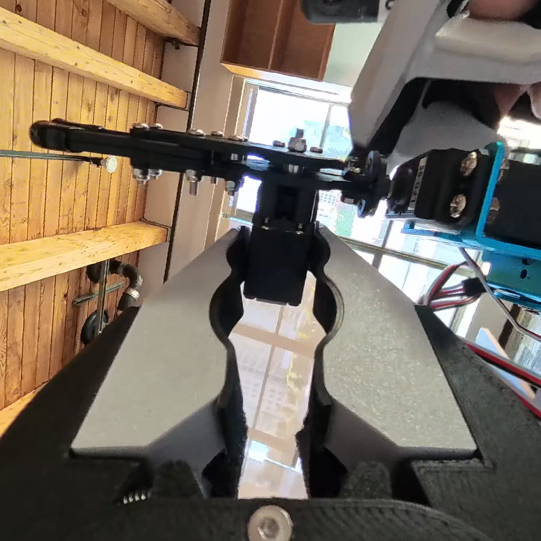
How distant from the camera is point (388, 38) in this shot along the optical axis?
5.14 inches

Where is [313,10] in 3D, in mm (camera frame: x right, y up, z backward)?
(27, 161, -231)

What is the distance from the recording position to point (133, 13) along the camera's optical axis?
2706 millimetres

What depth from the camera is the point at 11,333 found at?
2.625 metres

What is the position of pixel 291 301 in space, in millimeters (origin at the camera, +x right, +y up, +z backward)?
(8, -10, -129)

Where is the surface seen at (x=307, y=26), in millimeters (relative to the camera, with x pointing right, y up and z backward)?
(290, 1879, -2880)

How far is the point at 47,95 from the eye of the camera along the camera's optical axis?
7.724ft

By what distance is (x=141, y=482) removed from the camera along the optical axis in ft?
0.210

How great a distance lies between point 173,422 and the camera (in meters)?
0.069

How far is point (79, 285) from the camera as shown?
10.312 feet

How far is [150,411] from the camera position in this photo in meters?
0.071

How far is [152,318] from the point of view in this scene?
3.62 inches
